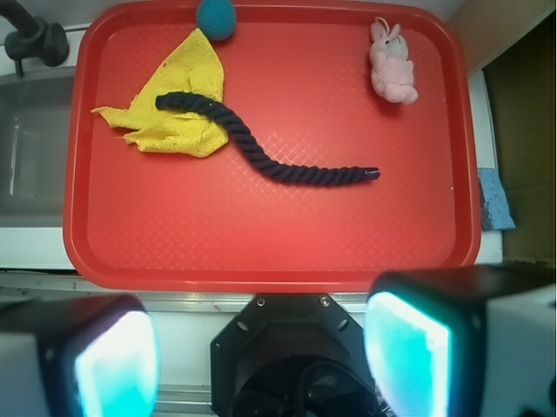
Q1. How far is the spot at (230,109) from me, looking through this camera?
[1] 0.633 metres
[2] 0.291 metres
[3] 0.429 metres
[4] 0.933 metres
A1. 2

Q2. Compute the depth of the spot at (234,149) in camera coordinates.
[1] 0.527 metres
[2] 0.288 metres
A2. 2

Q3. Depth reading at the spot at (207,142)?
[1] 0.274 metres
[2] 0.183 metres
A3. 1

Q4. How far is the spot at (398,199) away from the spot at (324,159)?
[1] 0.169 metres
[2] 0.085 metres
A4. 2

Q5. How far apart, point to point, are the spot at (230,109) and the spot at (124,269)?
[1] 0.373 metres
[2] 0.718 metres
[3] 0.194 metres
A5. 3

Q6. I need to know if the spot at (398,199) is closer than 0.19 metres to the camera.
[1] Yes
[2] No
A6. 2

Q7. For this image, determine the depth of the spot at (448,142).
[1] 0.980 metres
[2] 0.533 metres
[3] 0.290 metres
[4] 0.158 metres
A7. 3

